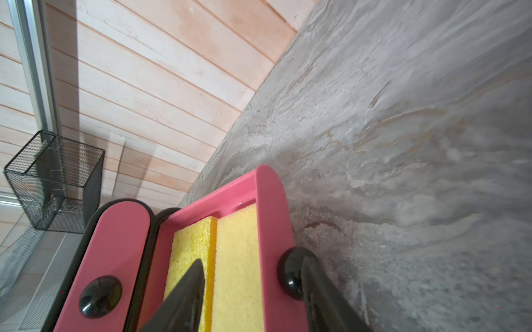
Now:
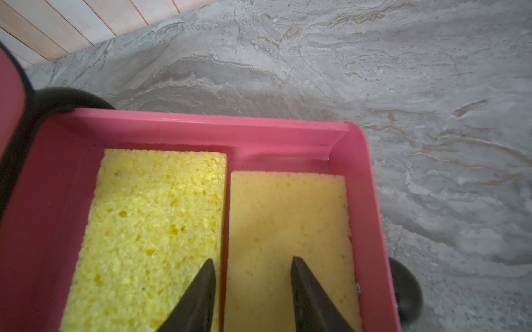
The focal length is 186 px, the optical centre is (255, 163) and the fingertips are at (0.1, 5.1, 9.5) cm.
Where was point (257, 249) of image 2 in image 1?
[226, 260]
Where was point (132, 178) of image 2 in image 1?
[181, 243]
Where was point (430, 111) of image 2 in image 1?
[353, 115]
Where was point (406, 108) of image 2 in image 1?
[337, 122]
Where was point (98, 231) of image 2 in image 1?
[170, 272]
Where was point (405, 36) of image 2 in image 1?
[327, 71]
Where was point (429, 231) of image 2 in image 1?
[372, 217]
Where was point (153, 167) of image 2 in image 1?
[186, 235]
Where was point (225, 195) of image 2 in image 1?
[211, 238]
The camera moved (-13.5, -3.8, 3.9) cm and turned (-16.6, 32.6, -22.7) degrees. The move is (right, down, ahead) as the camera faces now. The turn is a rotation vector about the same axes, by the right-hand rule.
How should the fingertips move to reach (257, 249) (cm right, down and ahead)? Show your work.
Match in image 1: (226, 260)
Lens distortion: small
Corrected for the turn = (226, 260) rotated by (16.6, -32.6, 22.7) degrees = (66, 174)
Shift in x = 66 - 257 = -191 px
Pixels from centre = 66 - 255 = -189 px
Depth = (focal length * move right - pixels from centre * move ahead) / shift = (186 * (-13.5) - (-189) * 3.9) / (-191) = (-2511 - (-737.1)) / (-191) = -1773.9 / (-191) = 9.3 cm
Right of the camera ≈ 0.1 cm
Down from the camera ≈ 4.0 cm
Offset = (right, down, depth) - fingertips = (0.1, 4.0, 9.3) - (0.1, 5.1, 9.5) = (0.0, -1.1, -0.2) cm
Between the fingers? maybe
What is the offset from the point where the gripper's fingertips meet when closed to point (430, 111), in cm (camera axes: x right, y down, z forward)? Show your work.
Match in image 1: (353, 115)
Lens distortion: small
Corrected for the turn = (353, 115) rotated by (16.6, -32.6, 22.7) degrees = (265, 84)
Shift in x = 265 - 430 = -165 px
Pixels from centre = 265 - 255 = 10 px
Depth = (focal length * move right - pixels from centre * move ahead) / shift = (186 * (-13.5) - 10 * 3.9) / (-165) = (-2511 - 39) / (-165) = -2550 / (-165) = 15.5 cm
Right of the camera ≈ 14.7 cm
Down from the camera ≈ -4.1 cm
Offset = (right, down, depth) - fingertips = (14.7, -4.1, 15.5) - (0.1, 5.1, 9.5) = (14.6, -9.2, 6.0) cm
Between the fingers? no
